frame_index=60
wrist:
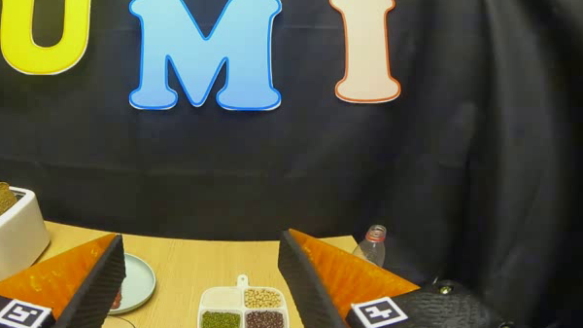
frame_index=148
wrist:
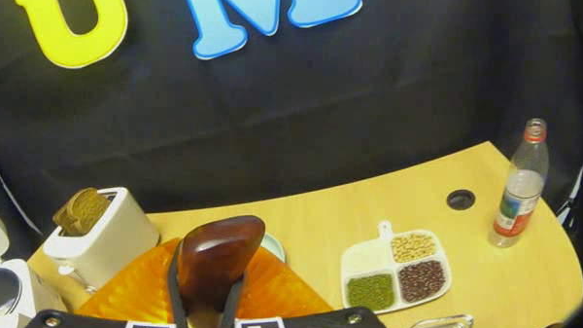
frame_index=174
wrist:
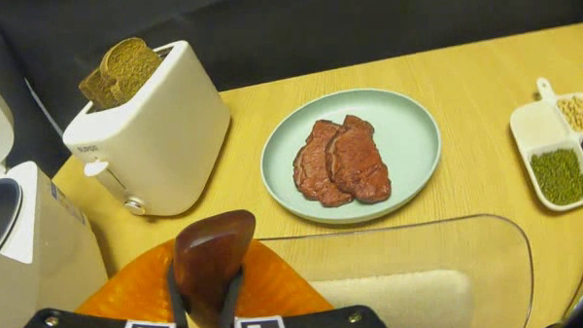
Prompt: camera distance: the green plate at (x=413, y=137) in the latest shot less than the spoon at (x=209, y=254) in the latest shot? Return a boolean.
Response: False

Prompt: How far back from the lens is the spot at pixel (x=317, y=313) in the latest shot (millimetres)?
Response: 82 mm

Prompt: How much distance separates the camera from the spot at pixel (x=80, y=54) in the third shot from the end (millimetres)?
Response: 523 mm

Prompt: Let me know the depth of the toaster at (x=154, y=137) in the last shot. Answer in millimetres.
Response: 294 mm

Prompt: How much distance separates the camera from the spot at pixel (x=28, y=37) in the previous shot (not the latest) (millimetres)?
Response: 476 mm

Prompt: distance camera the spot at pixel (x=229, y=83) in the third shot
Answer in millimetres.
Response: 557 mm

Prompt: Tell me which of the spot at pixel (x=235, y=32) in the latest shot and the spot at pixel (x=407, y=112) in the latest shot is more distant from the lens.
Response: The spot at pixel (x=235, y=32) in the latest shot

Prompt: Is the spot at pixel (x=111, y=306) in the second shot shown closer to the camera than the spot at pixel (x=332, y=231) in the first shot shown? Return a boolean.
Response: True

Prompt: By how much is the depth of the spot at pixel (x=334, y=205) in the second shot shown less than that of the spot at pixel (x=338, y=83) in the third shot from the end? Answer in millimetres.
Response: 106 mm

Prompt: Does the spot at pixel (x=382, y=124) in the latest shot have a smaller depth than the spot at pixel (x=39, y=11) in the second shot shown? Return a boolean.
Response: True

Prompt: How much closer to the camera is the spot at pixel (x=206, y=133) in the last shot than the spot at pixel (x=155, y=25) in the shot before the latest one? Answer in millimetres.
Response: 122 mm

